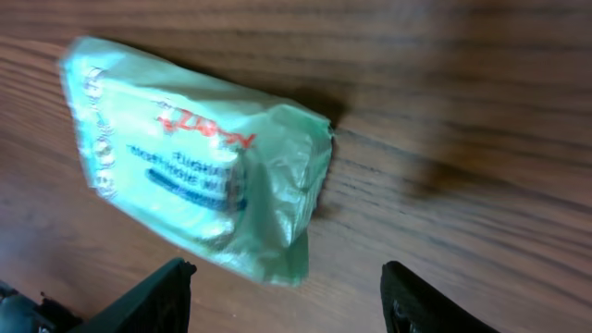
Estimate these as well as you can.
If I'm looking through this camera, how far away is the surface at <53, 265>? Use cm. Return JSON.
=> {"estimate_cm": 32.9}
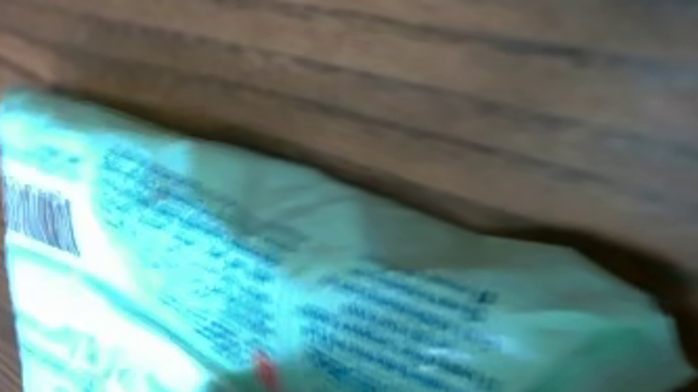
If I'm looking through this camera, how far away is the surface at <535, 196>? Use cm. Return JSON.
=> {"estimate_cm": 8.7}
